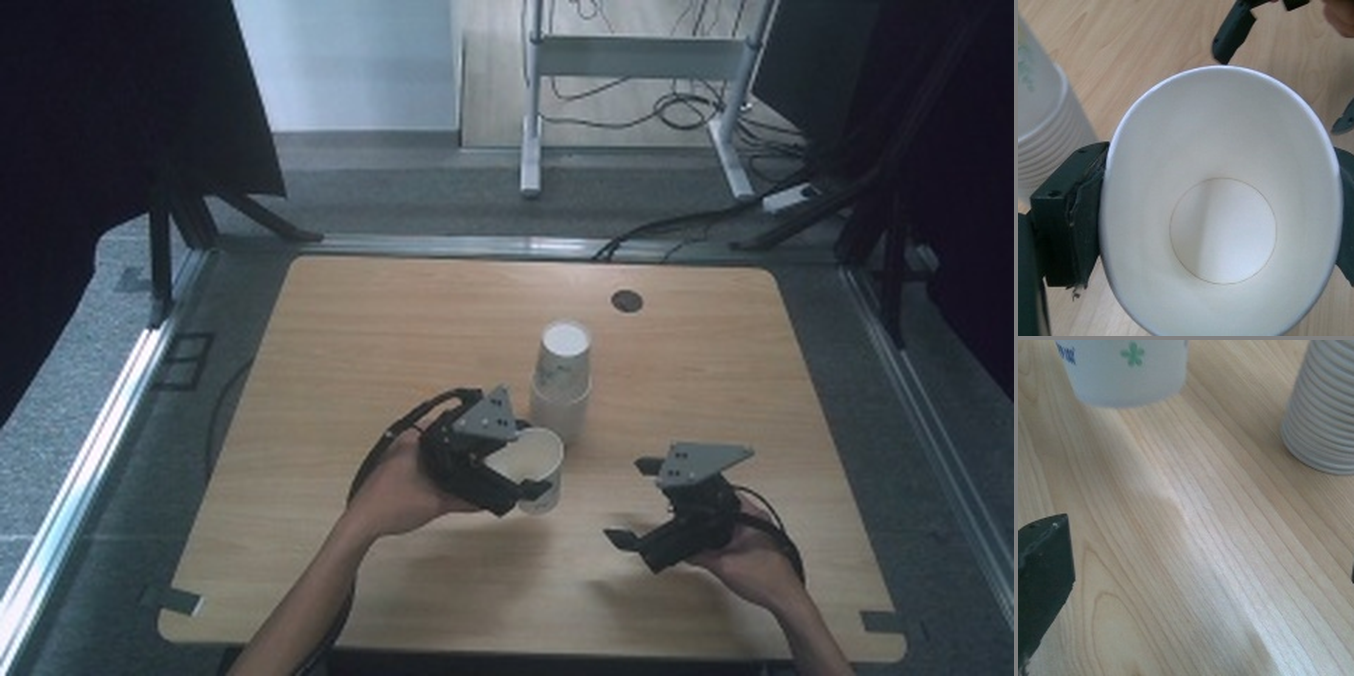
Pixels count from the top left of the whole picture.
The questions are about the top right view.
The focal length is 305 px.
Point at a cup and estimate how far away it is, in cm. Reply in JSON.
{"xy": [1220, 203], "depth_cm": 11.4}
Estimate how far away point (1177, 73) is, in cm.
31.4
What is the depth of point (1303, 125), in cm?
8.6
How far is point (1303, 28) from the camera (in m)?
0.34
